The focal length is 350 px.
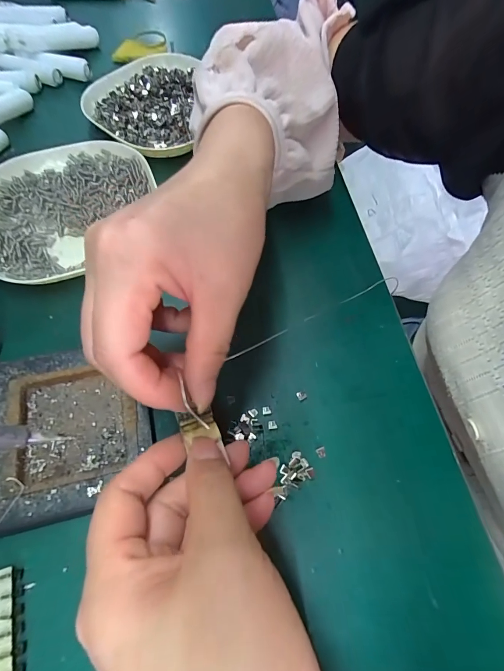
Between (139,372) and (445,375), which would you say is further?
(445,375)

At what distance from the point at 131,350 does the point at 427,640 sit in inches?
7.89

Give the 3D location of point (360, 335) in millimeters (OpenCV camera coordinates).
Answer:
(77, 1, 249)

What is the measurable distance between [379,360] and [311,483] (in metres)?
0.096

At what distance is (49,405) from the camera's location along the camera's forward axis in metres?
0.218

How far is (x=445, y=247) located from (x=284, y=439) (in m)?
0.520

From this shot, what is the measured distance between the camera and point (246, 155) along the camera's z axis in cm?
17.6

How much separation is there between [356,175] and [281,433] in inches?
27.09

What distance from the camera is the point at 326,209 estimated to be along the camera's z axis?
11.15 inches

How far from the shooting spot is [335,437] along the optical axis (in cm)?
21.7

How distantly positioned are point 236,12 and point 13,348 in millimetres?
753

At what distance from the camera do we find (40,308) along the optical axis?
24.9 cm

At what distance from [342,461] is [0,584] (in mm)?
194

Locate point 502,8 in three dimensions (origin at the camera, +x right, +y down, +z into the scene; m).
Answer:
(0.128, -0.168, 0.180)

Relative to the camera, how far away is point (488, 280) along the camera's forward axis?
0.229 meters

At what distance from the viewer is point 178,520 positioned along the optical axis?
156 millimetres

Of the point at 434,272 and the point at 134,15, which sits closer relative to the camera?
the point at 134,15

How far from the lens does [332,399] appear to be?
0.752 feet

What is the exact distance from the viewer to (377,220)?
694 mm

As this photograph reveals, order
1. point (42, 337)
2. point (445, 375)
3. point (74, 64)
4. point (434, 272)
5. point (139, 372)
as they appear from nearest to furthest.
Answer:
point (139, 372) → point (42, 337) → point (445, 375) → point (74, 64) → point (434, 272)

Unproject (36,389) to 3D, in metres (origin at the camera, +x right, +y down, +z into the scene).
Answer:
(-0.140, 0.036, 0.221)

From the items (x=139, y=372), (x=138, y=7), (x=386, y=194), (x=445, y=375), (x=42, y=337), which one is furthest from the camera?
(x=386, y=194)

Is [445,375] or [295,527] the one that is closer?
[295,527]
